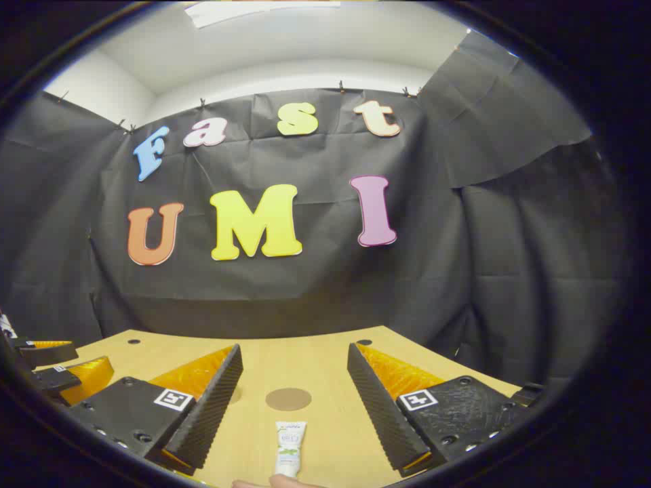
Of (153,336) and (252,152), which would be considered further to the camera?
(252,152)

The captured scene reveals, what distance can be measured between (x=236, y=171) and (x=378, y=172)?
23.46 inches

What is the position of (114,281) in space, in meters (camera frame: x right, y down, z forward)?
(-1.029, 0.208, 0.676)

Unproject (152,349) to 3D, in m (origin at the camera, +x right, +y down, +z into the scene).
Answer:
(-0.552, 0.396, 0.461)

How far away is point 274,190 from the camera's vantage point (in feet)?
2.724

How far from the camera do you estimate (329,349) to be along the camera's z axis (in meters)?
0.584

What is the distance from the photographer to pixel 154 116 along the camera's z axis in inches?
38.36

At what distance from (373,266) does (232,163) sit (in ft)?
2.504

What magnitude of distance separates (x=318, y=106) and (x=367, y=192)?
2.085ft

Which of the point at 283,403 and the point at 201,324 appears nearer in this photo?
the point at 283,403

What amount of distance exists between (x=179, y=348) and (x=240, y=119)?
1191 mm

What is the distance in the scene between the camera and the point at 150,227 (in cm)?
77.2

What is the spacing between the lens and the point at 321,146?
89.4 centimetres

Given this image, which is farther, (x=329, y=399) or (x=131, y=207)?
(x=131, y=207)

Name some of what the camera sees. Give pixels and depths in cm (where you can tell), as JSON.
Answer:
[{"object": "coaster", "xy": [288, 398], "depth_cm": 32.0}, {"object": "toothpaste", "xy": [289, 447]}]

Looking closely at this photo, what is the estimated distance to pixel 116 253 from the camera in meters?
0.708

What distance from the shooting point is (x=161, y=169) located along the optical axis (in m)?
0.819

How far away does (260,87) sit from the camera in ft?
3.237
